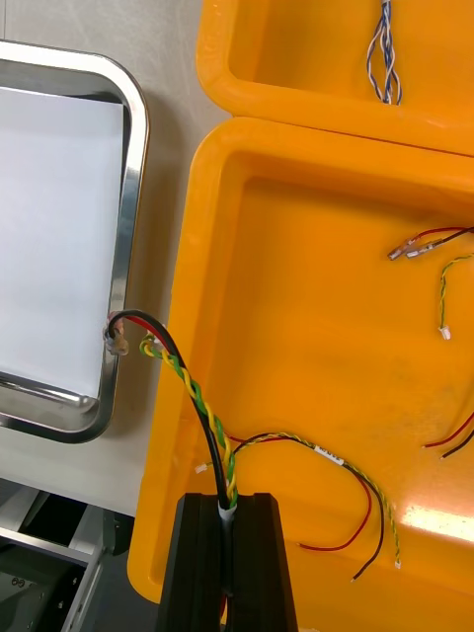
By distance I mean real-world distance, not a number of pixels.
Euclidean the spot at pixel (17, 266)–the spot at pixel (296, 6): 25.3 cm
range delta the spot at pixel (296, 6) minus the spot at pixel (380, 107): 5.0 cm
the spot at pixel (32, 339) camera depth: 30.2 cm
